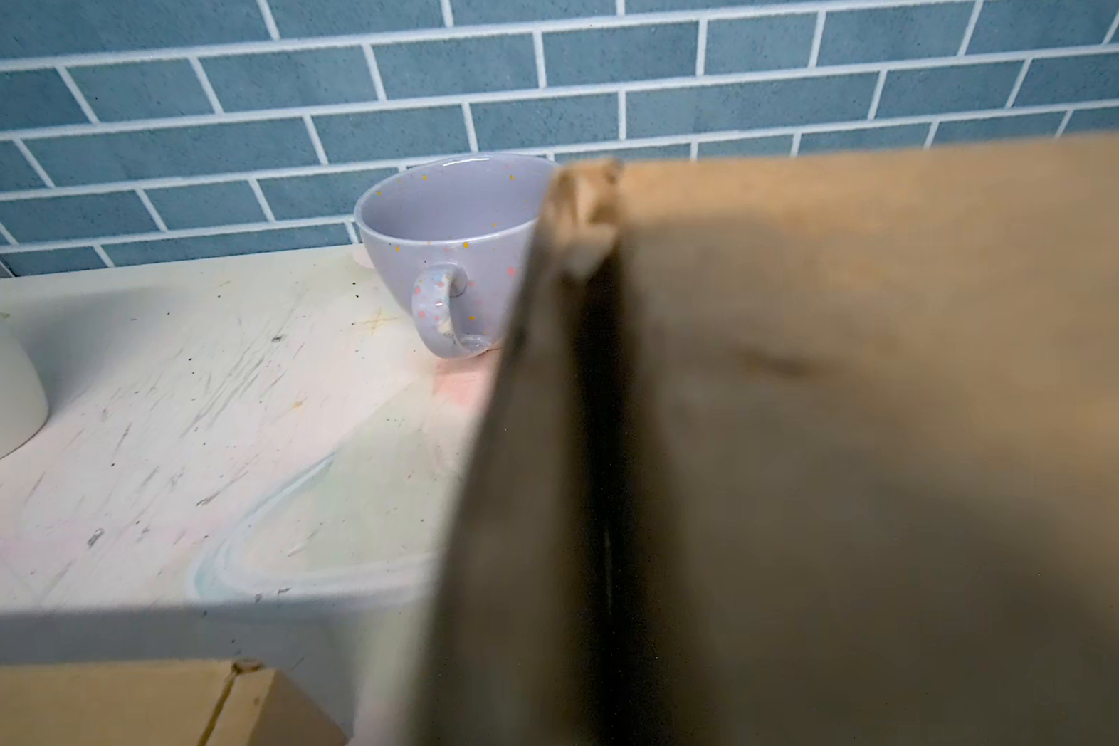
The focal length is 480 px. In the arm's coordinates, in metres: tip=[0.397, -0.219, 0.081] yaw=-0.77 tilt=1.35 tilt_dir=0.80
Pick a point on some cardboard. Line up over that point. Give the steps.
Cardboard: at (175, 710)
Where the gripper would land: below the image
Gap right in the image ≈ -0.099 m
Gap up in the image ≈ 0.000 m
Image right, in the arm's axes = (cos(yaw), sin(yaw)) = (cos(-0.77), sin(-0.77)) = (0.718, -0.696)
Image up, in the arm's axes = (-sin(yaw), cos(yaw)) = (0.696, 0.718)
Move = gap right · image right + gap up · image up = -0.099 · (0.718, -0.696) + 0.000 · (0.696, 0.718) = (-0.071, 0.069) m
Target = tip + move = (0.397, -0.219) + (-0.071, 0.069) = (0.326, -0.150) m
Length of the move = √((-0.071)² + 0.069²) = 0.099 m
Lined up before the move (within 0.02 m)? 0.099 ≥ 0.02, so no
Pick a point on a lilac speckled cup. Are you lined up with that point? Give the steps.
Lilac speckled cup: at (445, 220)
Where the gripper would land: below the image
Gap right in the image ≈ -0.100 m
Gap up in the image ≈ 0.262 m
Image right, in the arm's axes = (cos(yaw), sin(yaw)) = (cos(-0.77), sin(-0.77)) = (0.718, -0.696)
Image up, in the arm's axes = (-sin(yaw), cos(yaw)) = (0.696, 0.718)
Move = gap right · image right + gap up · image up = -0.100 · (0.718, -0.696) + 0.262 · (0.696, 0.718) = (0.111, 0.258) m
Target = tip + move = (0.397, -0.219) + (0.111, 0.258) = (0.508, 0.039) m
Length of the move = √(0.111² + 0.258²) = 0.281 m
Lined up (within 0.02 m)? 0.281 ≥ 0.02, so no
